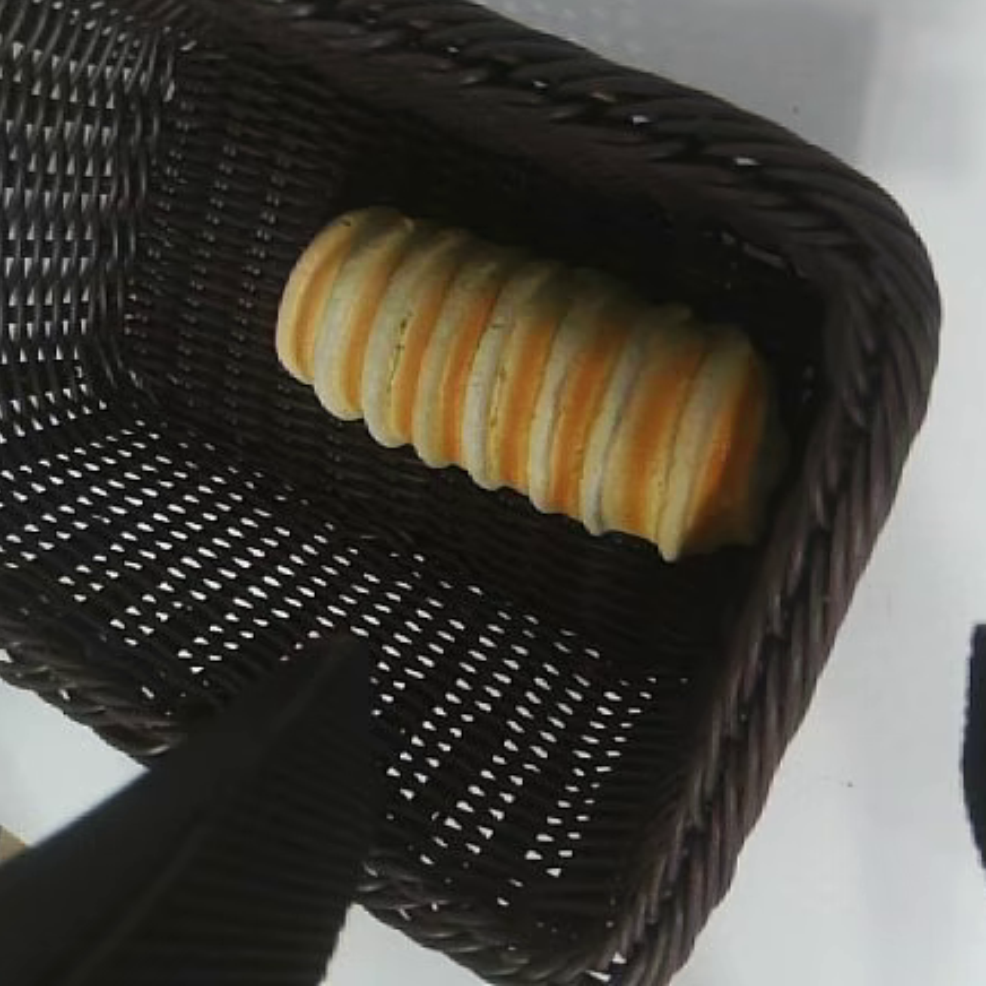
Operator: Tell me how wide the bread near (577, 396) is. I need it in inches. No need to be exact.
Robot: Maybe 2 in.
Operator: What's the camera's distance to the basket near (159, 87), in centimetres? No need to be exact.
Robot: It's roughly 34 cm from the lens.
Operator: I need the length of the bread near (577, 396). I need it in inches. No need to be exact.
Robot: It measures roughly 5 in.
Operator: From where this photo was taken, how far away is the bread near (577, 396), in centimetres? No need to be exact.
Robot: Roughly 26 cm from the viewpoint.
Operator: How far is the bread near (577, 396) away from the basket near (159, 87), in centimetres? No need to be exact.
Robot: The distance is about 17 cm.
